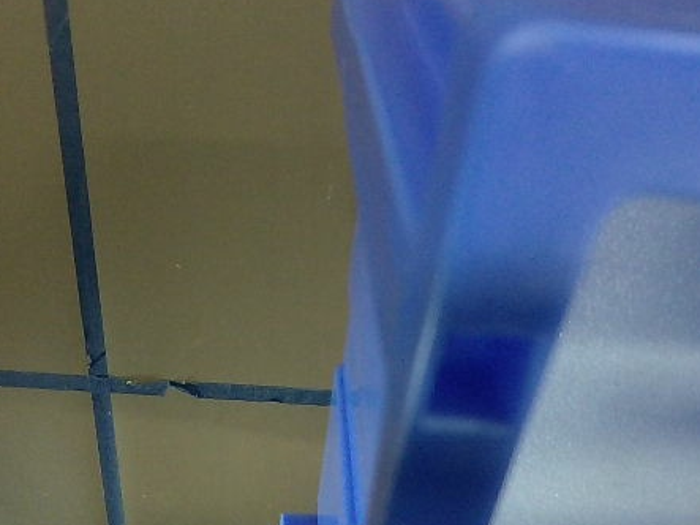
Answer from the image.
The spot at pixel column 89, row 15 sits 30.5cm from the camera.
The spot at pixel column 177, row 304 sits 35.6cm from the camera.
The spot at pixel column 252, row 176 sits 33.0cm from the camera.
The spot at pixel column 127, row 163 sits 32.9cm from the camera.
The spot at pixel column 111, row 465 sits 39.5cm from the camera.
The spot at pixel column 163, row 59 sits 31.2cm from the camera.
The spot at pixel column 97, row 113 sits 32.1cm from the camera.
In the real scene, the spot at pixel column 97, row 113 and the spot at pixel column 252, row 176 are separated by 7.2cm, point to point.
